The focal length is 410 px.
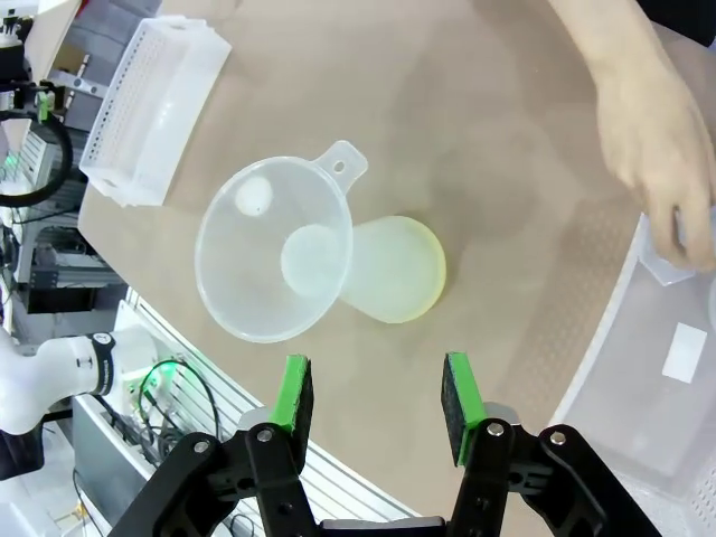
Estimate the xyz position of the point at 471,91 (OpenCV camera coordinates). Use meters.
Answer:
(0.111, -0.189, 0.375)

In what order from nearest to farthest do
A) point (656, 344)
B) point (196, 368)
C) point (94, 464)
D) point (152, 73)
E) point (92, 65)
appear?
point (656, 344) < point (152, 73) < point (196, 368) < point (94, 464) < point (92, 65)

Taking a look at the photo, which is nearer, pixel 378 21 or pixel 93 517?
pixel 378 21

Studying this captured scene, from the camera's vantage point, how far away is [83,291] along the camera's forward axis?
6.942 ft

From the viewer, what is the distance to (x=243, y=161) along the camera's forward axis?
0.494 meters

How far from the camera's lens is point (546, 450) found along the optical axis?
0.293ft

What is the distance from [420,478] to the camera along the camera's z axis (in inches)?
15.26

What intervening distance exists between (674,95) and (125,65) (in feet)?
2.436

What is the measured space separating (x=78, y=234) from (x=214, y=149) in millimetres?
2005

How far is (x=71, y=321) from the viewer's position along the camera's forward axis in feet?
7.938

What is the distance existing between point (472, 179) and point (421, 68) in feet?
0.460

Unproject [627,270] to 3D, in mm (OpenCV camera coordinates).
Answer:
(234, -5, 306)

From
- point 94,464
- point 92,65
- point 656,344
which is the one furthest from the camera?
point 92,65

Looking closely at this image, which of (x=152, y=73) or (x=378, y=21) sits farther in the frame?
(x=152, y=73)

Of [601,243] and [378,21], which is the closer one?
[601,243]

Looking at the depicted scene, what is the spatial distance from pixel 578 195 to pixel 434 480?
318mm

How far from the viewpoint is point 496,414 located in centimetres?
11.0

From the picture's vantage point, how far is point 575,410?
1.074ft

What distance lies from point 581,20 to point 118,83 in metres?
0.682

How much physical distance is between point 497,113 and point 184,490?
395 mm

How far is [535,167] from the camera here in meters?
0.349

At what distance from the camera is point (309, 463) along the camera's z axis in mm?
605

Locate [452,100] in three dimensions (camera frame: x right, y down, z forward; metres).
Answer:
(0.092, -0.180, 0.383)
